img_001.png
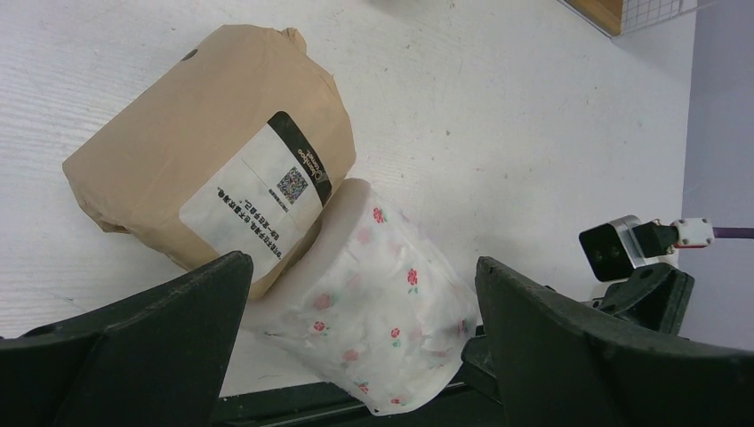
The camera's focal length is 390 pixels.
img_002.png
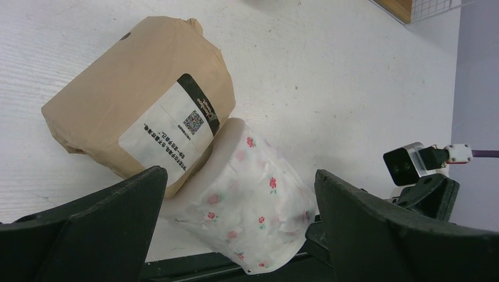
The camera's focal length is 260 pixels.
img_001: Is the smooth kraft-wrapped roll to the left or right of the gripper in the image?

Left

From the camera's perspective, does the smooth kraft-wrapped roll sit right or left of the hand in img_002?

Left

